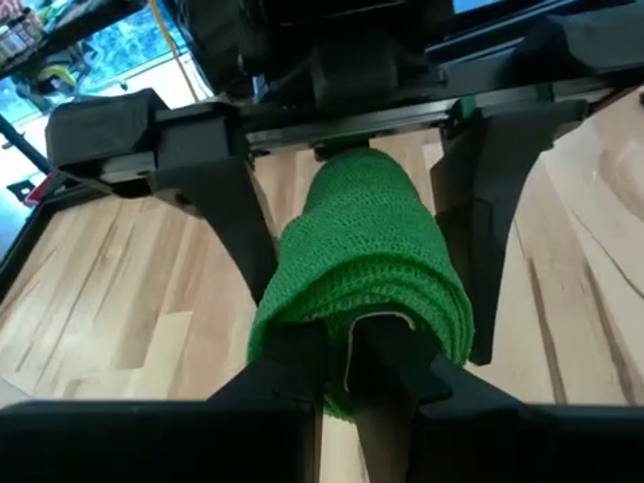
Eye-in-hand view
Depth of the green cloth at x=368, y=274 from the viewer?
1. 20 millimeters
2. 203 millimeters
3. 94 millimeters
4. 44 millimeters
3
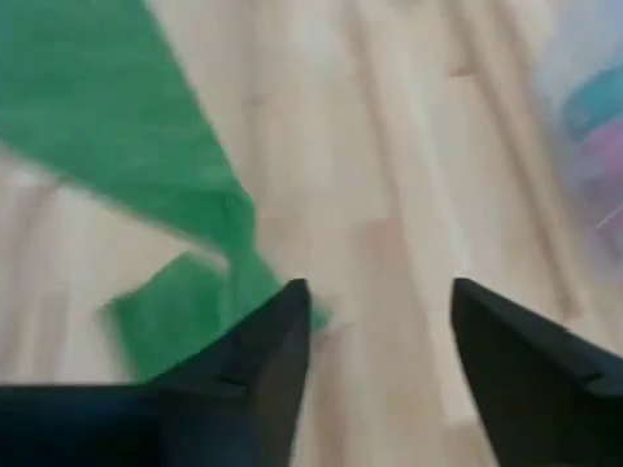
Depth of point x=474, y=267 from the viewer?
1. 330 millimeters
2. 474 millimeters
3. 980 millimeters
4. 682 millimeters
1
